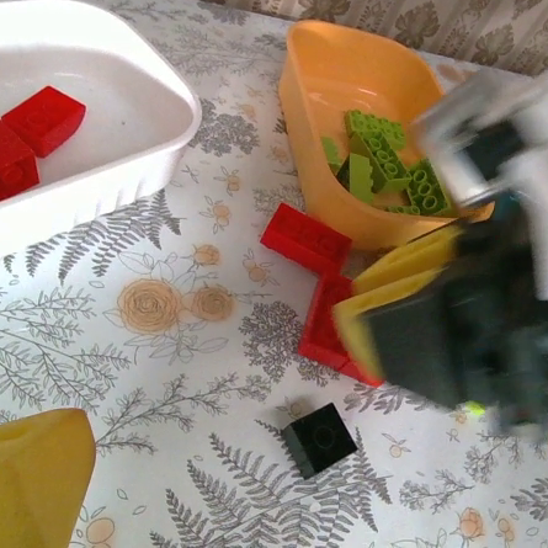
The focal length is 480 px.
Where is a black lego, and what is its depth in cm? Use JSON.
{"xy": [318, 436], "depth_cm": 28.3}
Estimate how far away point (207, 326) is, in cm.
32.0
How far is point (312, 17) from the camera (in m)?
0.60
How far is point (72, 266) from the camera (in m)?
0.31
